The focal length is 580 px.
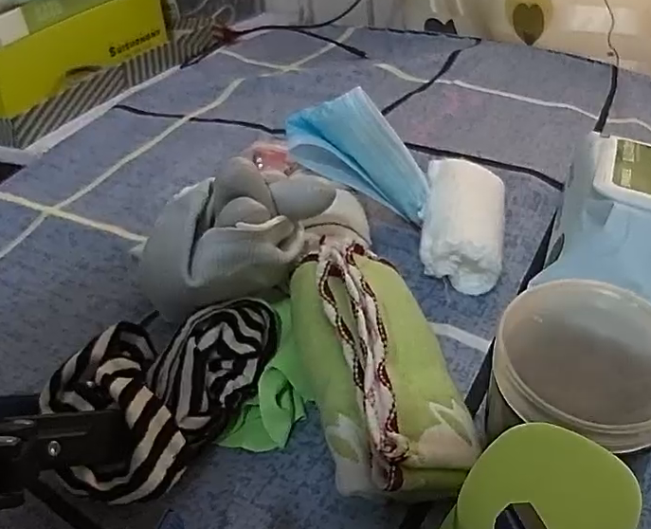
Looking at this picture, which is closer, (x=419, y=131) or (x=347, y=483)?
(x=347, y=483)

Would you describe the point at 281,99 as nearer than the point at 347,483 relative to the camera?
No

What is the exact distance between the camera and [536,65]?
0.555m

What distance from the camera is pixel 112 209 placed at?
392 millimetres

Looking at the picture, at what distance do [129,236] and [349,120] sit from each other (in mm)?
165

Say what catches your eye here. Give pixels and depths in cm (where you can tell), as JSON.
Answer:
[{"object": "green jar", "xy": [567, 490], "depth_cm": 13.4}, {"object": "striped cloth", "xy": [158, 402], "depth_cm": 20.1}, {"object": "white roll", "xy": [466, 227], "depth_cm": 28.7}, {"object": "clear lidded jar", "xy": [594, 373]}]

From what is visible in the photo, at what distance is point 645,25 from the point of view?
0.549 meters

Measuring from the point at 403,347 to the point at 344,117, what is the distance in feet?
0.403

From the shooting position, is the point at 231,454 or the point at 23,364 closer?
the point at 231,454

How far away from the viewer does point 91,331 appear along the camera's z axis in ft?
0.945

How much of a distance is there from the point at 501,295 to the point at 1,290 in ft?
0.983

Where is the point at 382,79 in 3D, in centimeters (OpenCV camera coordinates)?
(5.2, -17.7, 53.3)

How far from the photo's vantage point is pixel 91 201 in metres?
0.405

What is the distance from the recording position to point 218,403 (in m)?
0.222

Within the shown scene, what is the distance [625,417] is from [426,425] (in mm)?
67

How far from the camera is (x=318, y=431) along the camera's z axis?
227 millimetres

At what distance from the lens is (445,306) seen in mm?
277

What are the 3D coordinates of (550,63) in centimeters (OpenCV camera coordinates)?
(23.2, -22.0, 56.0)
